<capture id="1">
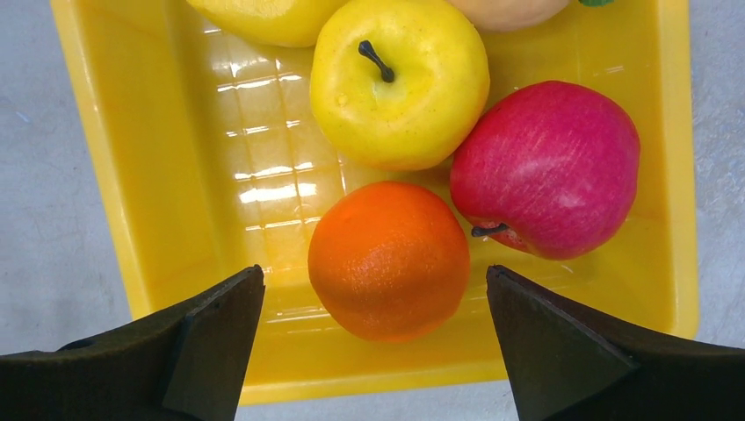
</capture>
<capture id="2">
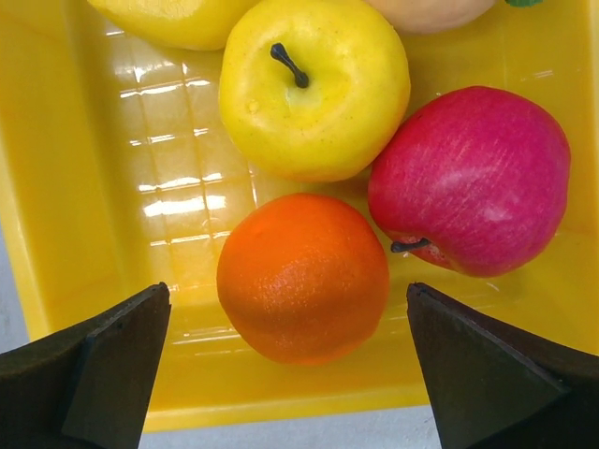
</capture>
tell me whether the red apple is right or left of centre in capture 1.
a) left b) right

b

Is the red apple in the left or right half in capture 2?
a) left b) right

b

